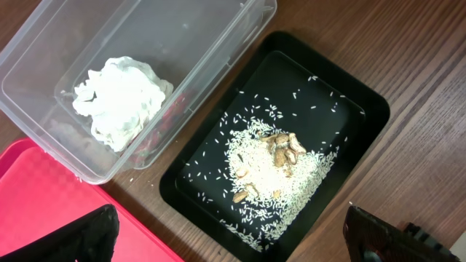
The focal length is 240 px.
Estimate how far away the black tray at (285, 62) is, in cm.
30.8
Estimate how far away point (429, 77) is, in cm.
32.7
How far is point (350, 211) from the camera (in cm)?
9.3
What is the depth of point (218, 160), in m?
0.335
